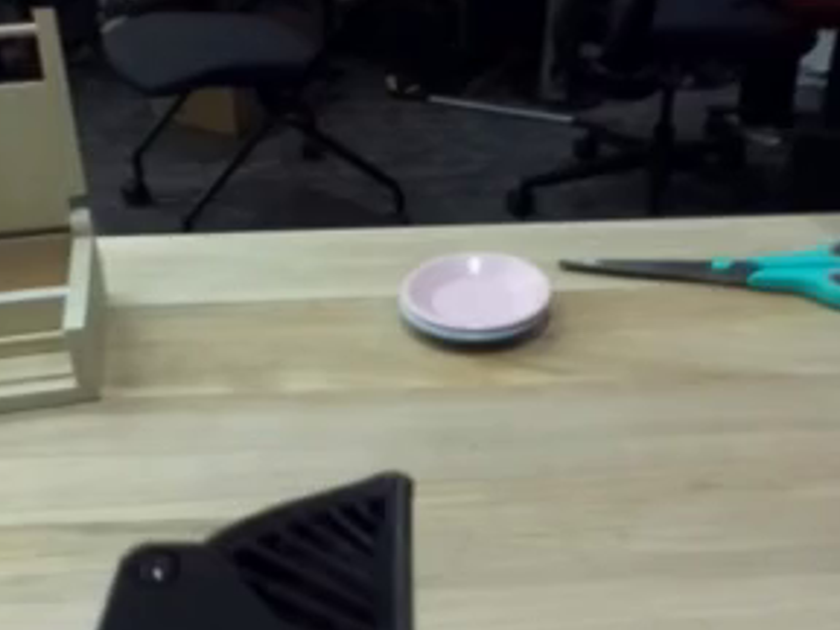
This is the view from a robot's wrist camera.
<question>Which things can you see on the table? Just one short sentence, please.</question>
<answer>There is a small stack of dishes, a pair of scissors with teal handles and a pale box-like object.</answer>
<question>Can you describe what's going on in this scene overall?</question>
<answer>A light-coloured table holds a small stack of dishes with a pink one on top, a pair of scissors and part of a pale box-like object. A black gripper part reaches in from the bottom edge. Behind the table, office-style chairs stand on a dark floor.</answer>
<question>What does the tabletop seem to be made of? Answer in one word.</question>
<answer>Wood</answer>
